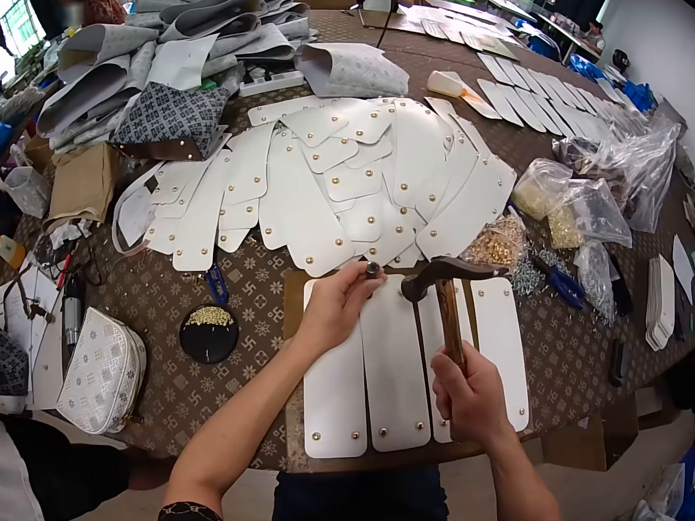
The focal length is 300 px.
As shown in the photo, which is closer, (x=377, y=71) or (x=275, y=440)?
(x=275, y=440)

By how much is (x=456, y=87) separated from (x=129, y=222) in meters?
0.944

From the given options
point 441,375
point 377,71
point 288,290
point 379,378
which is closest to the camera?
point 441,375

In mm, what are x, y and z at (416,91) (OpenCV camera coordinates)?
(214, -517, 786)

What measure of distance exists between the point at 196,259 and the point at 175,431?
29.6 centimetres

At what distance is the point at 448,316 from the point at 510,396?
235 mm

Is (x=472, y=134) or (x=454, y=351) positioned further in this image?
(x=472, y=134)

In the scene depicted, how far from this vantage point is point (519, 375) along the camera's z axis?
40.3 cm

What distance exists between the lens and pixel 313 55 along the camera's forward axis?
743mm

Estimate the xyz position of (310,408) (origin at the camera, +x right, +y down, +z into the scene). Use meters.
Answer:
(-0.052, 0.208, 0.379)

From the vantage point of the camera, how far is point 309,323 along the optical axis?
1.225ft

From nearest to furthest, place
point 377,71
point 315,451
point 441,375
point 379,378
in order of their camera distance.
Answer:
point 441,375 → point 315,451 → point 379,378 → point 377,71

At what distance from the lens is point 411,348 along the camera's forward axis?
42.8 cm

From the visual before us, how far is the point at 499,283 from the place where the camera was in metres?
0.481

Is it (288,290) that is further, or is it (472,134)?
(472,134)

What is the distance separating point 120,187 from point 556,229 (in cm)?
101.6

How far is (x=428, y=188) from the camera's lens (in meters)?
0.467

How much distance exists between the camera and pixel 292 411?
0.378 metres

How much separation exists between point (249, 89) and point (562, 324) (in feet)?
3.133

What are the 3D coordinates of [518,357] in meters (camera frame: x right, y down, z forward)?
(0.285, 0.157, 0.415)

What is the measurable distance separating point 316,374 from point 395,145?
15.17 inches

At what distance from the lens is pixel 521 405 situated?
37.6cm

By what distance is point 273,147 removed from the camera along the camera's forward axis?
0.537m
